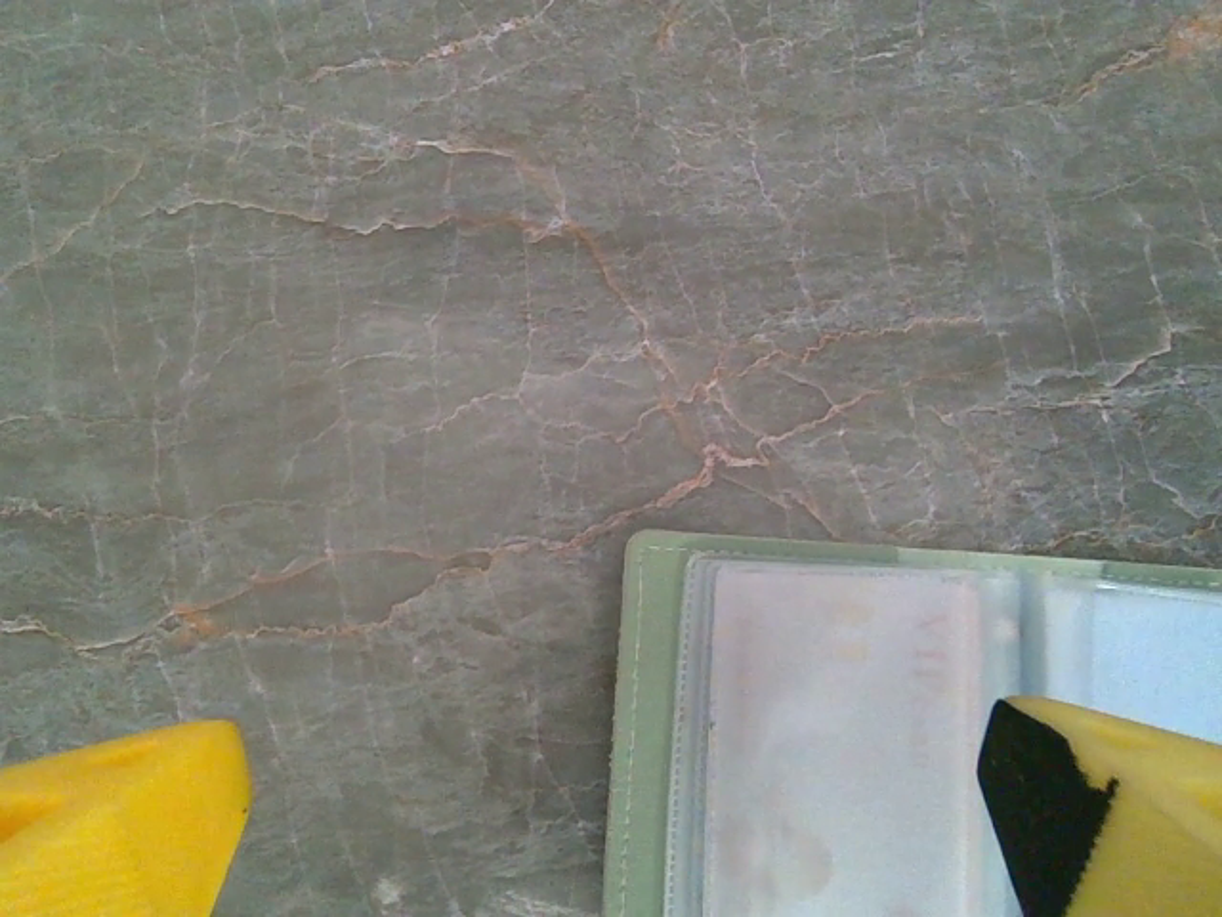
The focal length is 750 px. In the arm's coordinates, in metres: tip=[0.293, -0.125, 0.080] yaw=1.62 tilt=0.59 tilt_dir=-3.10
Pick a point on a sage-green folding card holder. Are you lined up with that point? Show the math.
Sage-green folding card holder: at (808, 688)
Going straight down, the gripper lands at: (614, 669)
Error right in the picture ~ 0.039 m
Error up in the picture ~ -0.004 m
Picture right, in the arm's axes = (cos(yaw), sin(yaw)) = (cos(1.62), sin(1.62)) = (-0.049, 0.999)
Picture up, in the arm's axes = (-sin(yaw), cos(yaw)) = (-0.999, -0.049)
Move = error right * picture right + error up * picture up = 0.039 * (-0.049, 0.999) + (-0.004) * (-0.999, -0.049) = (0.002, 0.039) m
Goal = tip + move = (0.293, -0.125) + (0.002, 0.039) = (0.295, -0.086) m
Distance to move = sqrt(0.002**2 + 0.039**2) = 0.039 m
Lined up (within 0.02 m)? 0.039 >= 0.02, so no
